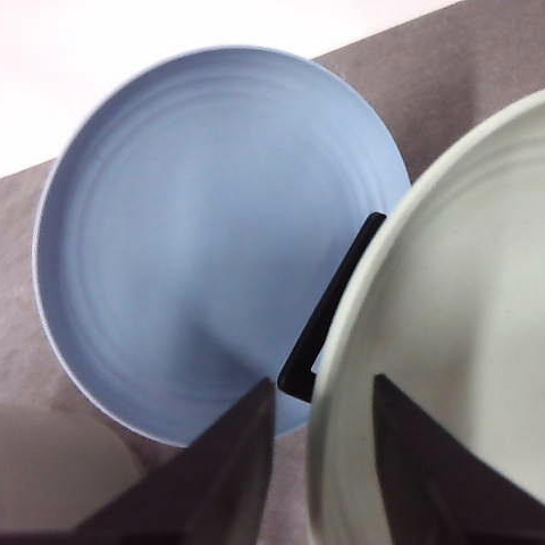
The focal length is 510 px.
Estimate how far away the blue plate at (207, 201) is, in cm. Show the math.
True size: about 18.6 cm
Edges: (82, 389), (310, 62)
Size in the image = sqrt((310 - 82)^2 + (389 - 62)^2) = 399 px
Depth = focal length * true size / size in the image = 510 * 18.6 / 399 = 23.8 cm
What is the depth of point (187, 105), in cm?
24.2
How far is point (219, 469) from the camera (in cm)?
8.2
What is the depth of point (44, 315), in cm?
21.7
